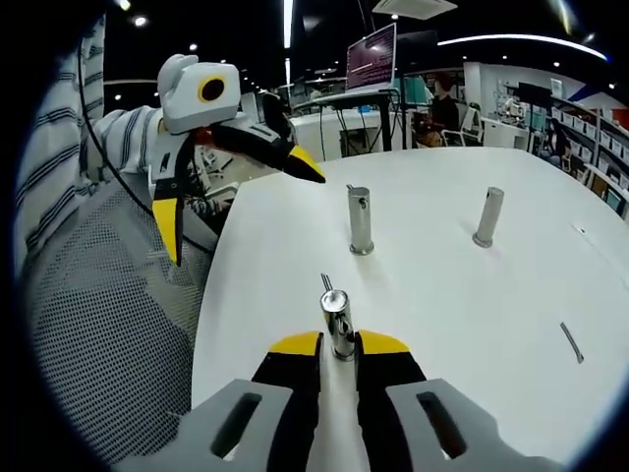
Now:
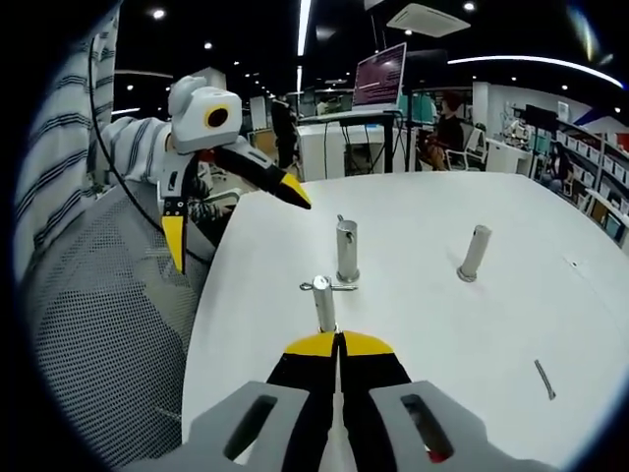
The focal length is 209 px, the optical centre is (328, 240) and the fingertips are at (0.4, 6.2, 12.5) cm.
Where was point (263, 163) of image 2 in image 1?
[268, 137]
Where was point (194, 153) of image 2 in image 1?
[188, 133]
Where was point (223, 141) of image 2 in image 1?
[221, 117]
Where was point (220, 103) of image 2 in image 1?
[215, 73]
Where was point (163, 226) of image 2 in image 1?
[154, 211]
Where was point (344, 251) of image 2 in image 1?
[357, 218]
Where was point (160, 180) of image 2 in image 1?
[152, 164]
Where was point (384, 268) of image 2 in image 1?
[399, 239]
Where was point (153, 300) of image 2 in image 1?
[156, 297]
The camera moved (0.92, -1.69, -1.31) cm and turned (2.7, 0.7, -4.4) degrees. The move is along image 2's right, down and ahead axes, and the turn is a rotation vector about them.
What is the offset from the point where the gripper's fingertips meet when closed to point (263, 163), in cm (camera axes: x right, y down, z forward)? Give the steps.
In image 1: (268, 137)
Lens distortion: too large to triangulate
Depth by eye ≈ 22.3 cm
Right of the camera ≈ -7.5 cm
Down from the camera ≈ -9.0 cm
From the fingertips = (right, down, depth) − fingertips = (-7.5, -9.0, 22.3) − (0.4, 6.2, 12.5) = (-7.9, -15.2, 9.8) cm
Would closing now pinch that exact spot? no
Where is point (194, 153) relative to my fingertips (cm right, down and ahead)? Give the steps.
In image 1: (188, 133)
Lens distortion: too large to triangulate
Depth by eye ≈ 17.0 cm
Right of the camera ≈ -14.0 cm
Down from the camera ≈ -9.0 cm
From the fingertips = (right, down, depth) − fingertips = (-14.0, -9.0, 17.0) − (0.4, 6.2, 12.5) = (-14.4, -15.2, 4.5) cm
Would closing now pinch that exact spot? no
